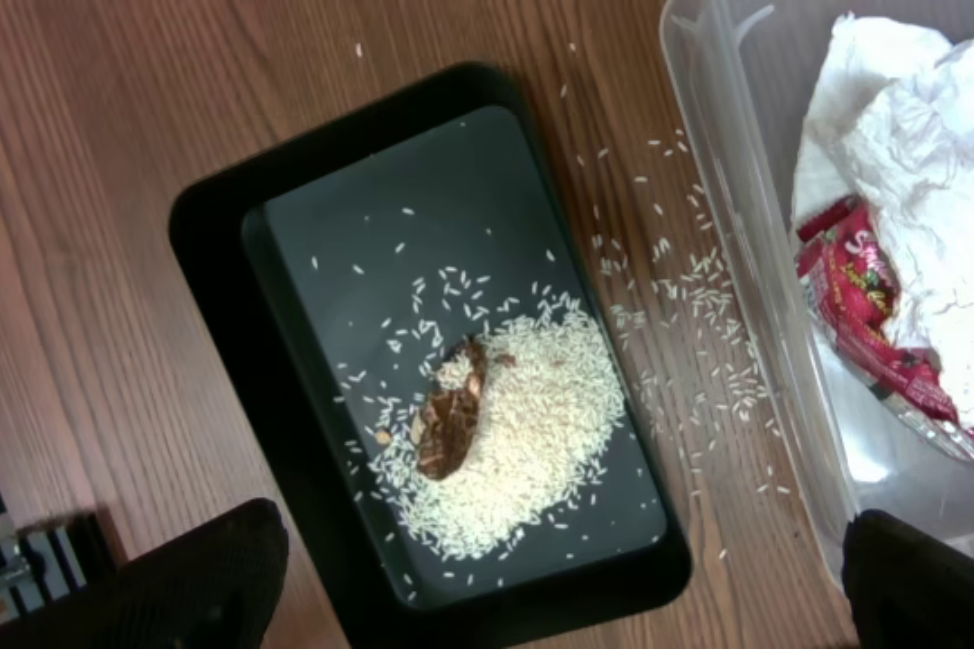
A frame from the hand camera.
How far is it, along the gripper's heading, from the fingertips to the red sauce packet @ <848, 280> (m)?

Around 0.176 m forward.

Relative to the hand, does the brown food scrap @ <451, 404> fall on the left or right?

The answer is left.

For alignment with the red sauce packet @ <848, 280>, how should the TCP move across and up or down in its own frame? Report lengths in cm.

It's 12.6 cm to the right and 2.5 cm down.

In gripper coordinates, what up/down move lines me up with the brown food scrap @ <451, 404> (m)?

In the tool frame, the vertical correction needed to align with the brown food scrap @ <451, 404> is 0.093 m down.

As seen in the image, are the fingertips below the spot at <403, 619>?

No.

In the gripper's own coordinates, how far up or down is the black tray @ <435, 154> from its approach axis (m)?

The TCP, moving up or down in the gripper's own frame to center on the black tray @ <435, 154>, needs to go 0.021 m up.

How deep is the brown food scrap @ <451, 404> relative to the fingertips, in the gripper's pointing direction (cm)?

17.7 cm in the pointing direction.

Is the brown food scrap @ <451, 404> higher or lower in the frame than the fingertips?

The brown food scrap @ <451, 404> is higher in the frame.

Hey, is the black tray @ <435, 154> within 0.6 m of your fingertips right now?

yes

